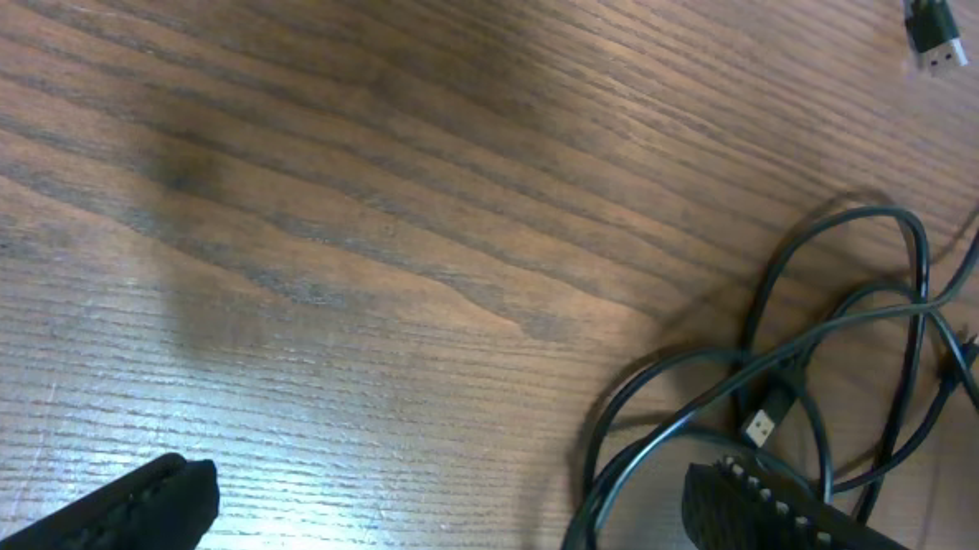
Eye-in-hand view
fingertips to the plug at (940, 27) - 30.5 cm.
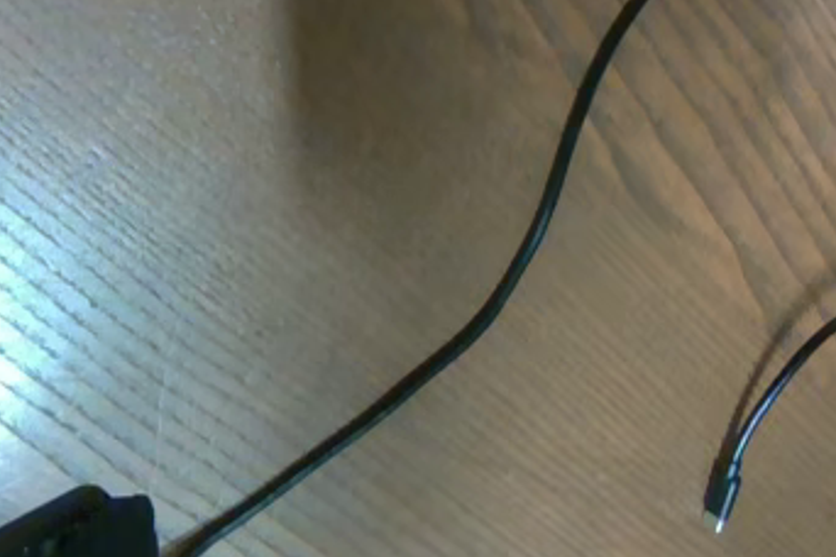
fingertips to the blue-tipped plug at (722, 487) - 24.2 cm.
